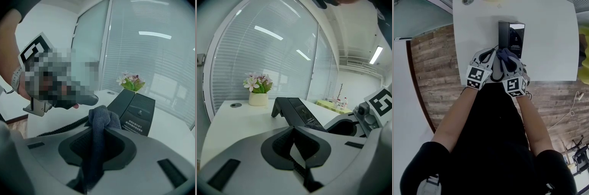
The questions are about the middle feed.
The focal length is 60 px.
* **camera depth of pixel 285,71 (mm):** 542
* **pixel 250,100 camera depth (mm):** 285
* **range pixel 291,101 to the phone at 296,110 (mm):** 45
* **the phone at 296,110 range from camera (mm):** 196
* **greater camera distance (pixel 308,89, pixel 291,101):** pixel 308,89
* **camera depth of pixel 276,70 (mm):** 477
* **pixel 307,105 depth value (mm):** 541
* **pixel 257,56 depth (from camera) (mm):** 328
